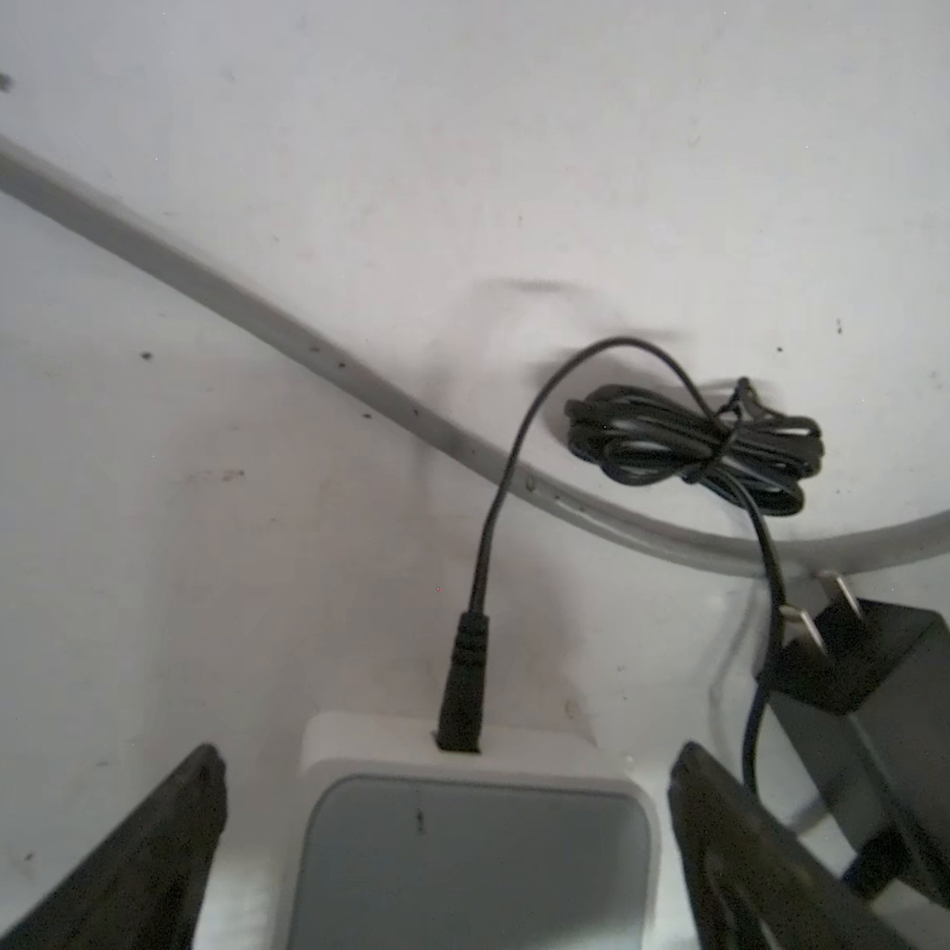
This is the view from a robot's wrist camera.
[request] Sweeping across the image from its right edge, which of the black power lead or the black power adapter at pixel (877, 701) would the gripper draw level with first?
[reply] the black power adapter
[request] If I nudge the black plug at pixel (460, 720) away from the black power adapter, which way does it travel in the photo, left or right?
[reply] left
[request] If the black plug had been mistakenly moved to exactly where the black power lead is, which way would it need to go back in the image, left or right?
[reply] left
